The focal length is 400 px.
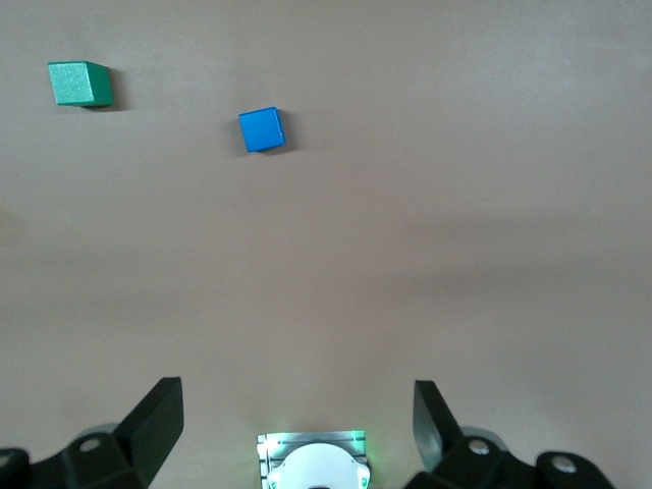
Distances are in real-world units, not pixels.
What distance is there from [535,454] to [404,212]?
0.54 m

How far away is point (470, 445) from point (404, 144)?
1.683ft

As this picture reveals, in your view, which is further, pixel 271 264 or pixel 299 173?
pixel 271 264

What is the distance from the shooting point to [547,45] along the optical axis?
540 millimetres

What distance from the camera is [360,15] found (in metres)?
0.52

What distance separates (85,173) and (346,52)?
1.350 ft

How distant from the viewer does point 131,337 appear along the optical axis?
642 millimetres

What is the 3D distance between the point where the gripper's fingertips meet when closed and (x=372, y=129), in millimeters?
465

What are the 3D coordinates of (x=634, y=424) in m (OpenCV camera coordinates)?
(0.566, 0.330, 0.724)

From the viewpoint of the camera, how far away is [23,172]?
563 mm

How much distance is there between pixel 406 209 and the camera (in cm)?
59.8

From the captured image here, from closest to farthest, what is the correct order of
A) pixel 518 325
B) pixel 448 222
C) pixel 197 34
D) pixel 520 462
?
1. pixel 520 462
2. pixel 197 34
3. pixel 448 222
4. pixel 518 325

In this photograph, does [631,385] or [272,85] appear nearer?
[272,85]

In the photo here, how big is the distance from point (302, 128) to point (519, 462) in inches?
20.25

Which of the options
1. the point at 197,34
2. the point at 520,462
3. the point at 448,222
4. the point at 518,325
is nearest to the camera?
the point at 520,462

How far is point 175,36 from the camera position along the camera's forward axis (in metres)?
0.52

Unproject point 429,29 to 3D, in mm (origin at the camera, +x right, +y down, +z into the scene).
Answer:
(137, -294, 529)

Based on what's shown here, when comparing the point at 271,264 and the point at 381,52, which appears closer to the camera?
the point at 381,52

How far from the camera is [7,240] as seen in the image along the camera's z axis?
0.59m

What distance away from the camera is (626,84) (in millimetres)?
557

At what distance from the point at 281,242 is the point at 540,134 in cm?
41.5

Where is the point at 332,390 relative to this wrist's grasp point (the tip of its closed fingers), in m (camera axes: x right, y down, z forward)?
(0.018, 0.191, 0.519)

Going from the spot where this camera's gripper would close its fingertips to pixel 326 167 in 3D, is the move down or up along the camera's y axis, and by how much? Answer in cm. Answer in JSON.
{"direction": "up", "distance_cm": 17.4}

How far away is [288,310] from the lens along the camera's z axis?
63.8 centimetres

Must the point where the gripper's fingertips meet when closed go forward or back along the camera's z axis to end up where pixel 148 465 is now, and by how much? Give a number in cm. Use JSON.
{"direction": "back", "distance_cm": 4.2}

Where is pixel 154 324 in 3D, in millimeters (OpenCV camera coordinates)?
(-282, 127, 637)

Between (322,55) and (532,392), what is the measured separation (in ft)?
2.17
